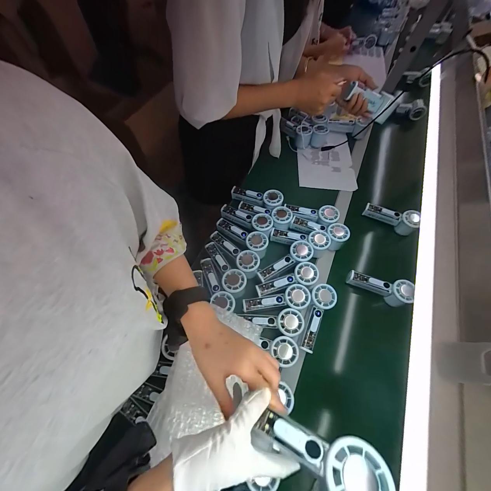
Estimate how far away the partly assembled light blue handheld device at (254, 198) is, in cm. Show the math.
Edge pixels: (231, 195), (283, 199)
True size ≈ 15.4 cm
Size in pixels = √((283 − 231)² + (199 − 195)²) = 52 px
Focal length ≈ 220 px
Depth = focal length × true size ÷ size in pixels = 220 × 15.4 ÷ 52 = 65.2 cm
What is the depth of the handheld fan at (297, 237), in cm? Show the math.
Edge pixels: (273, 228), (328, 248)
True size ≈ 15.6 cm
Size in pixels = √((328 − 273)² + (248 − 228)²) = 59 px
Depth = focal length × true size ÷ size in pixels = 220 × 15.6 ÷ 59 = 58.2 cm
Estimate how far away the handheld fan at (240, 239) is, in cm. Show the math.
Edge pixels: (218, 219), (266, 248)
True size ≈ 15.0 cm
Size in pixels = √((266 − 218)² + (248 − 219)²) = 56 px
Depth = focal length × true size ÷ size in pixels = 220 × 15.0 ÷ 56 = 58.9 cm
